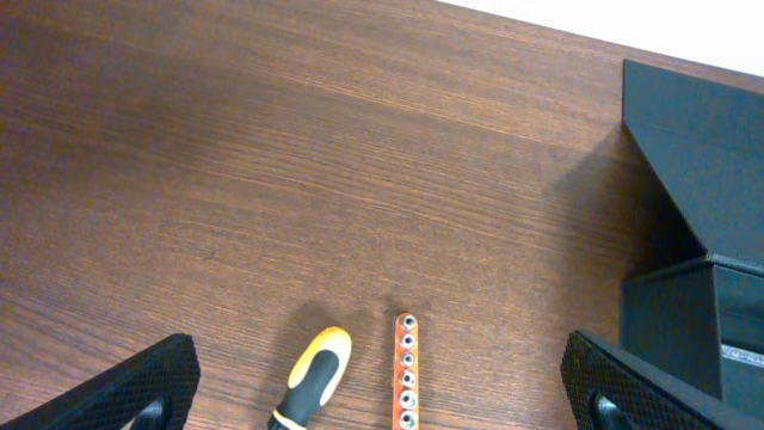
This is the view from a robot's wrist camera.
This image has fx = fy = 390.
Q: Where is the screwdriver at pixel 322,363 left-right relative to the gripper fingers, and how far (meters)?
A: left: 0.039 meters
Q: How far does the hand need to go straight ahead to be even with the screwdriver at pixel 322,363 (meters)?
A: 0.110 meters
